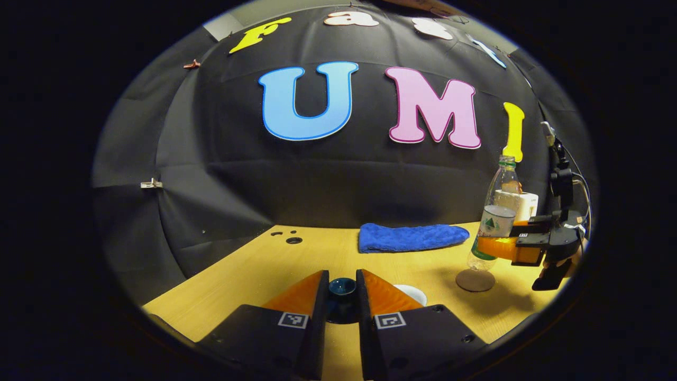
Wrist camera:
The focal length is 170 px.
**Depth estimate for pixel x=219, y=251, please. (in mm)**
553 millimeters from the camera.

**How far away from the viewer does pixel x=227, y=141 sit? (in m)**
0.488 meters, roughly.

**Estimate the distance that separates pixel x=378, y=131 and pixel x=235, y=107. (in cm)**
It comes to 50.3 centimeters.

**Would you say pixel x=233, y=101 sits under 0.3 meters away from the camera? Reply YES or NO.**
NO

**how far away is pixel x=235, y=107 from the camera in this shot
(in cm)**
About 44.2 centimeters.

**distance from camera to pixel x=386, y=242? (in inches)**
Around 17.4 inches.

